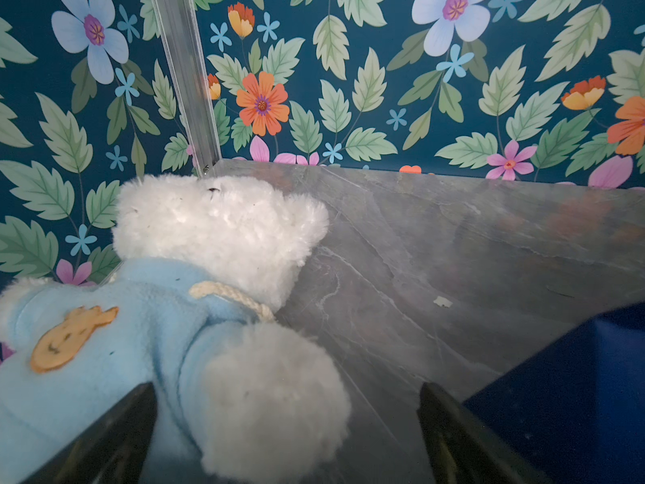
Operator: Check whether the distance from the camera to the spot at [161, 73] exceeds 100 mm.
Robot: Yes
Operator: Check whether the distance from the camera to the spot at [566, 67] exceeds 100 mm.
Robot: Yes
Operator: Check whether the distance from the camera to the spot at [186, 138] exceeds 970 mm.
Robot: No
Operator: Check whether the distance from the camera to the spot at [602, 300] exceeds 200 mm.
Robot: Yes
Operator: Check whether the distance from the camera to the spot at [502, 124] exceeds 200 mm.
Robot: Yes
Operator: Check whether the distance from the camera to the spot at [429, 105] exceeds 160 mm.
Robot: Yes
